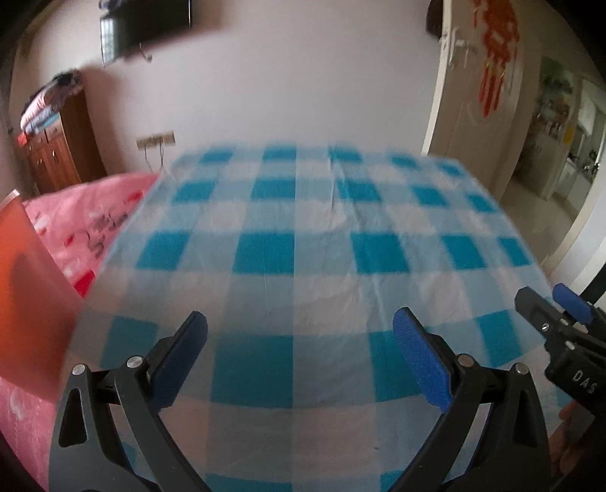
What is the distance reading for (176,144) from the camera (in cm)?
132.0

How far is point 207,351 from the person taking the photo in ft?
0.494

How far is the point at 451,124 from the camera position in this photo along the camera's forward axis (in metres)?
0.822

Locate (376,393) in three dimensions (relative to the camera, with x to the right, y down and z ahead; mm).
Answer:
(53, 100, 131)

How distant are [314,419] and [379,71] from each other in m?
1.466

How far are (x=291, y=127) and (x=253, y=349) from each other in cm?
137.7

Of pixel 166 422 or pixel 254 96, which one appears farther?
pixel 254 96

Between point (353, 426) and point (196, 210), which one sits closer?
point (353, 426)

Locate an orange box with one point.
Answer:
(27, 295)

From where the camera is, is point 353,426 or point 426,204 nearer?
point 353,426

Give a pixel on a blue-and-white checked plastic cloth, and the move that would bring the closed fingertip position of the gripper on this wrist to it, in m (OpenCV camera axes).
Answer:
[303, 242], offset (0.004, -0.040, 0.099)

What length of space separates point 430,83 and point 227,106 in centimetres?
124.5

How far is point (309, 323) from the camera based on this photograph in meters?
0.171

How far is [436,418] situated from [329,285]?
0.143 meters

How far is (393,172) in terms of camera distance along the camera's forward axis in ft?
1.124

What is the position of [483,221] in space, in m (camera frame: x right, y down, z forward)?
(0.275, -0.039, 0.266)

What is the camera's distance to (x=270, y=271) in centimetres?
20.4

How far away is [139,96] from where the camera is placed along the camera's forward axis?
3.365 ft

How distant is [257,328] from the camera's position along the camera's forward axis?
0.166 m

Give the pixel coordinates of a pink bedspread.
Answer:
(90, 211)
